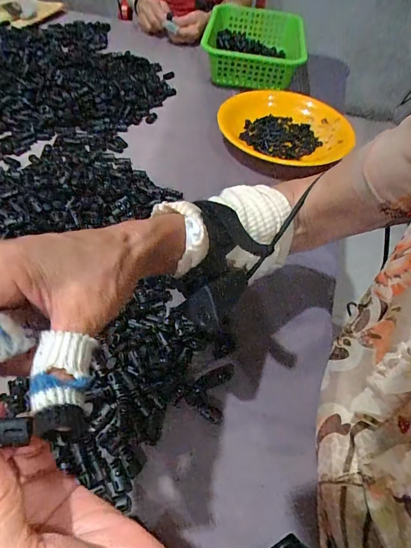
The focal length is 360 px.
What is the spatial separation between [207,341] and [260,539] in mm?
184

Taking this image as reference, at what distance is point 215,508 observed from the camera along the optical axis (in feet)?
1.032

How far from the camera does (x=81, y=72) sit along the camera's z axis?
674mm

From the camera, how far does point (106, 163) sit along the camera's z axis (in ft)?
1.946

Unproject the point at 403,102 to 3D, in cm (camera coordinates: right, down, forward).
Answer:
(92.6, -80.0, 168.3)

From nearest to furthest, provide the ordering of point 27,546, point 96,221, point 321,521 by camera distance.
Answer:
point 27,546 < point 321,521 < point 96,221

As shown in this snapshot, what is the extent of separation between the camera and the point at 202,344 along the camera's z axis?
15.88 inches

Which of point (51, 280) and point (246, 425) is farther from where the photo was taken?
point (246, 425)

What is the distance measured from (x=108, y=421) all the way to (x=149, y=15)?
0.944 metres

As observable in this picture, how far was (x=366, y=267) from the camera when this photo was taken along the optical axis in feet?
2.525

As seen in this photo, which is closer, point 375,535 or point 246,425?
point 375,535

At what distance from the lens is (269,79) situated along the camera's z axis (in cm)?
79.1

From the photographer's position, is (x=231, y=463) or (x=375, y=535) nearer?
(x=375, y=535)

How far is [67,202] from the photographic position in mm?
479

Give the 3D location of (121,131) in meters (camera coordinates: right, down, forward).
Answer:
(-0.155, -0.264, 0.666)

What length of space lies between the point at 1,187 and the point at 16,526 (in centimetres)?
43.2

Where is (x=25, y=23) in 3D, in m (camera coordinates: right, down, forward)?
(-0.454, -0.631, 0.907)

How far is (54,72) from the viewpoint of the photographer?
67.7 cm

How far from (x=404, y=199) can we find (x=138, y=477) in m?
0.319

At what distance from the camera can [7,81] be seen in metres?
0.664

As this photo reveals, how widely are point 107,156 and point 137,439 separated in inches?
17.96

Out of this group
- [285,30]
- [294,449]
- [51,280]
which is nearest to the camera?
[51,280]

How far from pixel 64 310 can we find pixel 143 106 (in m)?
0.665
